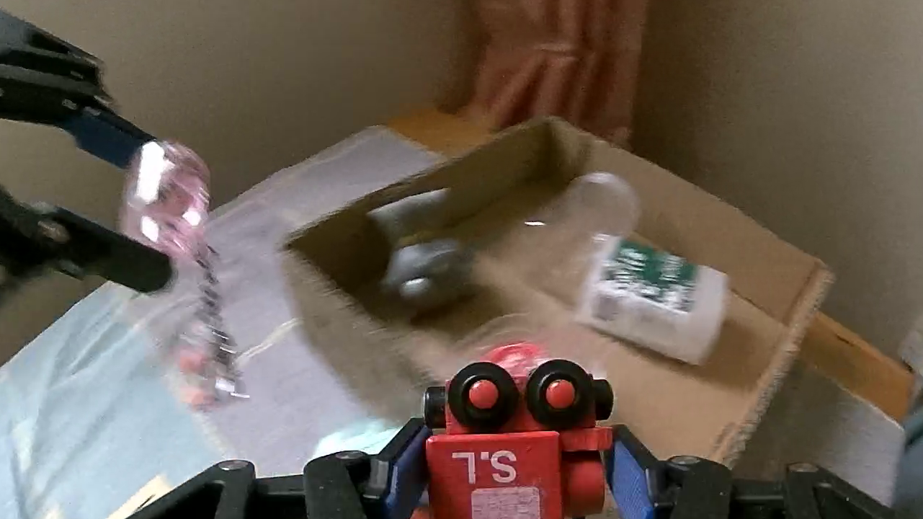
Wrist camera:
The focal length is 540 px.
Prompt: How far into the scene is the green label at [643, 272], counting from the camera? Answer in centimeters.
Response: about 32.0 centimeters

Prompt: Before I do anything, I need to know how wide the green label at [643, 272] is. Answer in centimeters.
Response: about 5.7 centimeters

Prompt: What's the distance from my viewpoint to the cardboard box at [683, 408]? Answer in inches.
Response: about 12.2 inches

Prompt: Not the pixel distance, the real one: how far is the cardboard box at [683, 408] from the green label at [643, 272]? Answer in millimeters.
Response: about 86 millimeters

